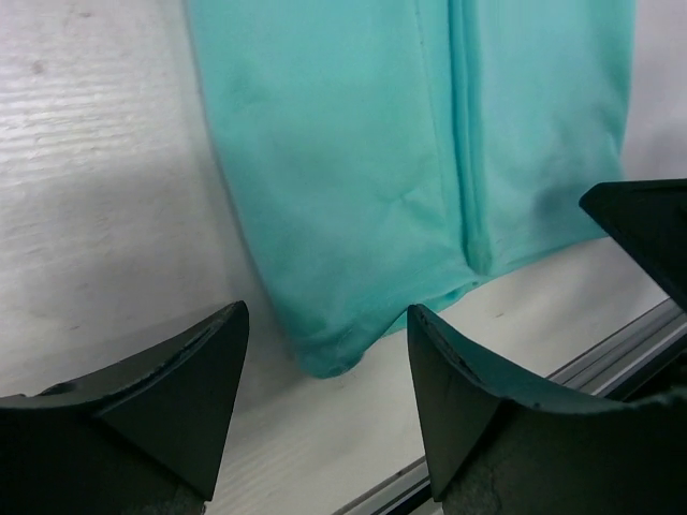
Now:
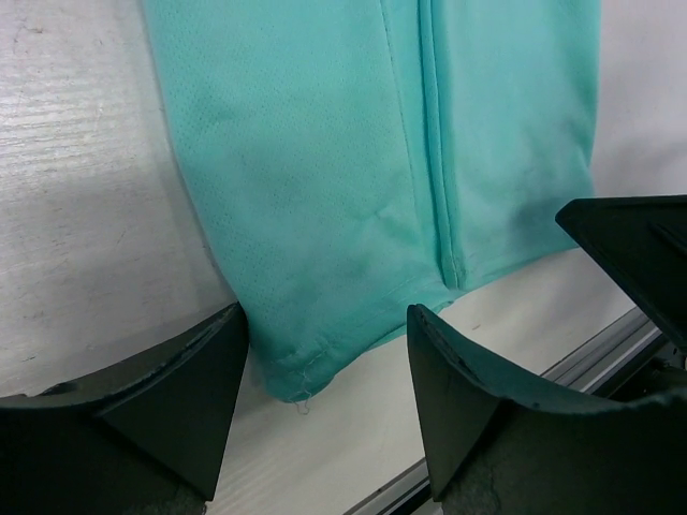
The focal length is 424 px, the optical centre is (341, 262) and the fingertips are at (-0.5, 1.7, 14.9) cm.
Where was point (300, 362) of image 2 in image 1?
[332, 337]
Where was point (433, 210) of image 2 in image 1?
[459, 195]
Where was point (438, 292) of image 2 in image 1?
[463, 273]
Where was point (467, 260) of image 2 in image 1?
[493, 246]
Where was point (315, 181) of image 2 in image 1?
[343, 164]
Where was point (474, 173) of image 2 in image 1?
[502, 159]
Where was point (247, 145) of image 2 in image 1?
[279, 126]
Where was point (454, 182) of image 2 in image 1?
[482, 168]
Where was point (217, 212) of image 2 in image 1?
[250, 191]
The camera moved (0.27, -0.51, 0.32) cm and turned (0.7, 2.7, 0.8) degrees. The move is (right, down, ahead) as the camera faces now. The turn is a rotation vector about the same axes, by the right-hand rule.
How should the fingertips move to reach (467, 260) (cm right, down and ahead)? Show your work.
In image 1: (493, 246)
Lens distortion: small
Corrected for the turn = (493, 246) rotated by (-0.7, -2.7, -0.8) degrees = (471, 249)
Parallax in y = 249 - 260 = -11 px
Pixels from centre = 249 - 262 = -13 px
Depth = (focal length × move down - pixels from centre × move ahead) / parallax = (424 × (-0.51) - (-13) × 0.32) / (-11) = (-216.24 - (-4.16)) / (-11) = -212.08 / (-11) = 19.3 cm
Right of the camera = (x - centre x) × depth / focal length = (467 - 341) × 19.3 / 424 = 5.7 cm
Down from the camera = (y - centre y) × depth / focal length = (260 - 262) × 19.3 / 424 = -0.1 cm
Offset = (right, down, depth) - fingertips = (5.7, -0.1, 19.3) - (-0.5, 1.7, 14.9) = (6.2, -1.8, 4.4) cm
Between the fingers? no
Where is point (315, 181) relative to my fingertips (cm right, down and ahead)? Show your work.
In image 1: (343, 164)
Lens distortion: small
Corrected for the turn = (343, 164) rotated by (-0.7, -2.7, -0.8) degrees = (322, 169)
Parallax in y = 169 - 181 = -12 px
Pixels from centre = 169 - 262 = -93 px
Depth = (focal length × move down - pixels from centre × move ahead) / parallax = (424 × (-0.51) - (-93) × 0.32) / (-12) = (-216.24 - (-29.76)) / (-12) = -186.48 / (-12) = 15.5 cm
Right of the camera = (x - centre x) × depth / focal length = (315 - 341) × 15.5 / 424 = -1.0 cm
Down from the camera = (y - centre y) × depth / focal length = (181 - 262) × 15.5 / 424 = -3.0 cm
Offset = (right, down, depth) - fingertips = (-1.0, -3.0, 15.5) - (-0.5, 1.7, 14.9) = (-0.5, -4.7, 0.6) cm
Between the fingers? no
